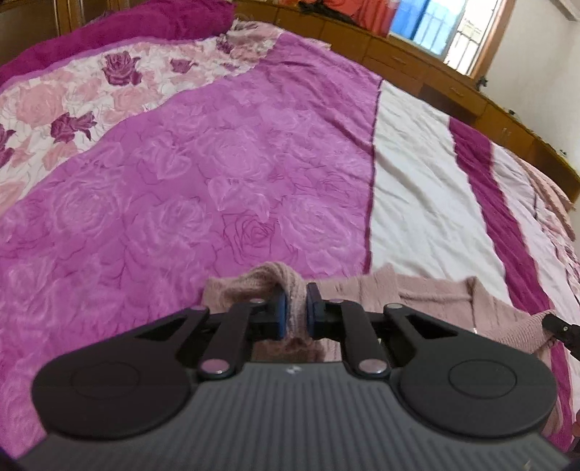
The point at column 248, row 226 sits 0.287 meters from the camera.
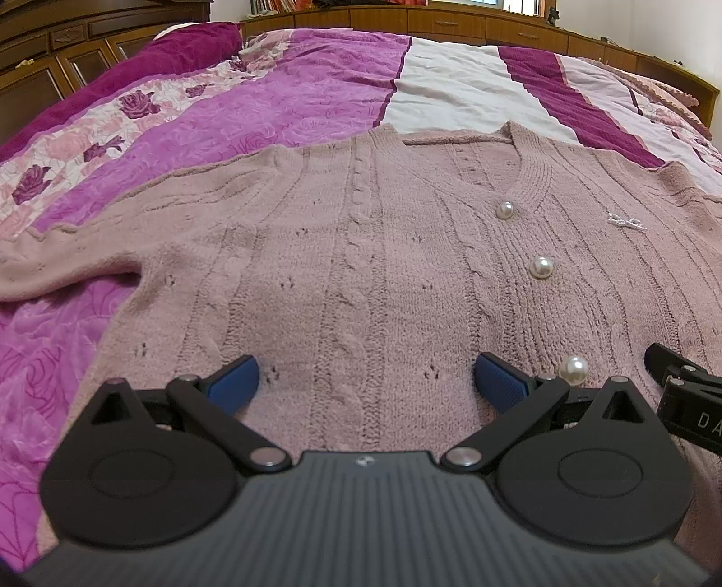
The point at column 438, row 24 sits 1.763 meters from the camera.
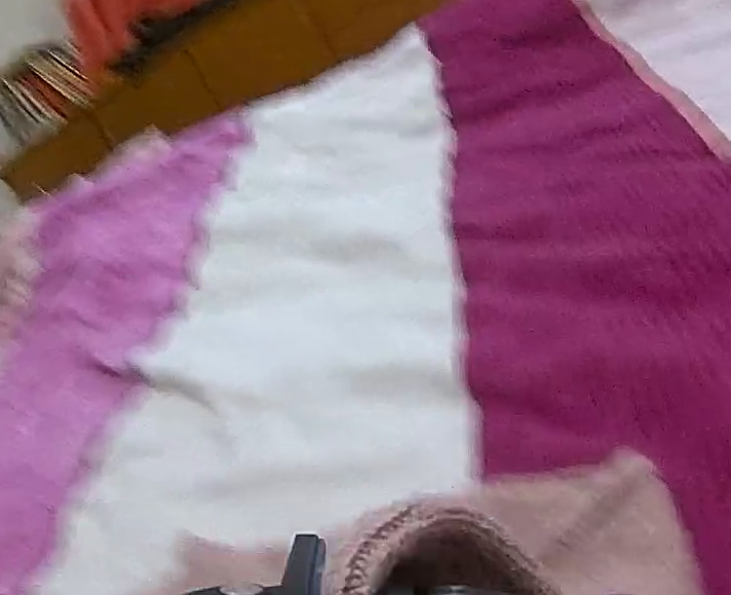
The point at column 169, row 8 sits 2.318 meters from the camera.
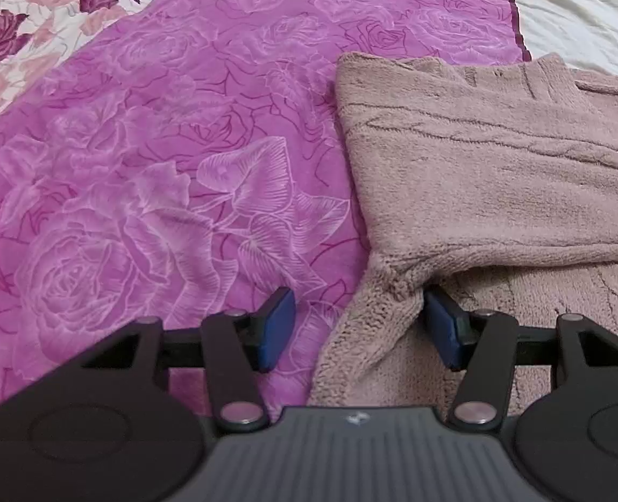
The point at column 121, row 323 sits 0.151 meters from the camera.
